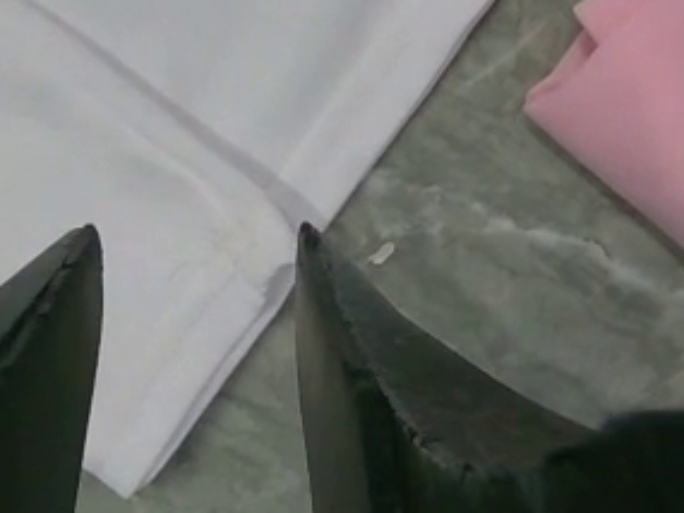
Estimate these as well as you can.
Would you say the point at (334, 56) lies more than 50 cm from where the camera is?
no
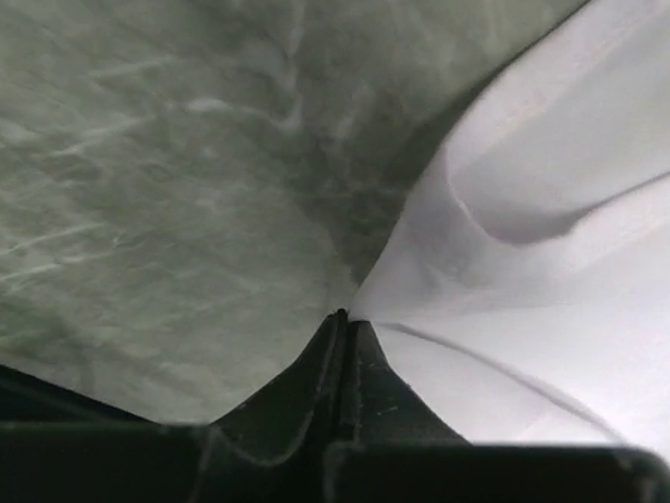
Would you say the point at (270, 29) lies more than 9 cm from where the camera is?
yes
